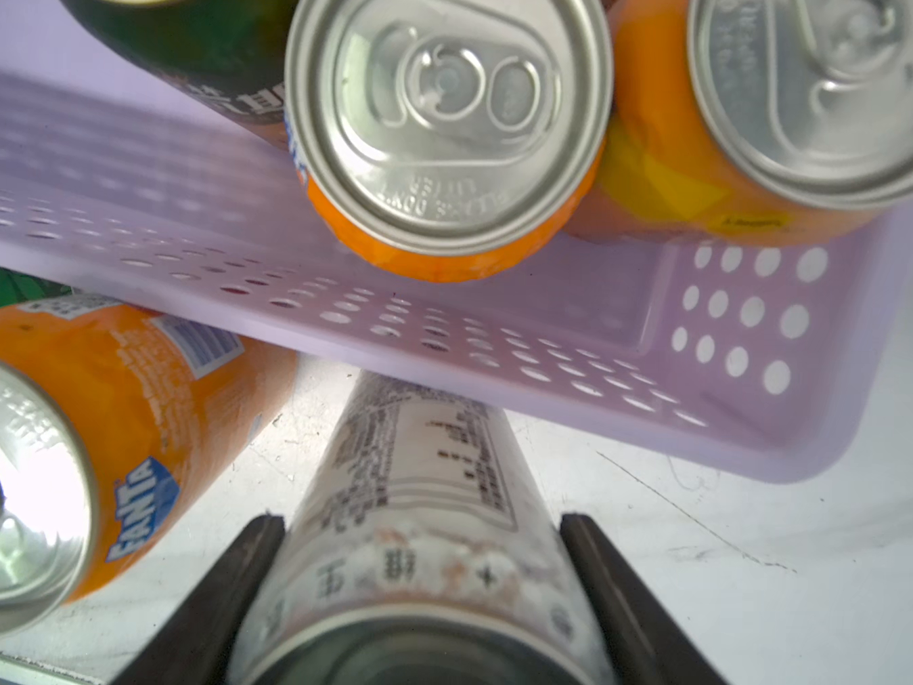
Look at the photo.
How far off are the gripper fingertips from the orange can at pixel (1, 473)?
8.5 centimeters
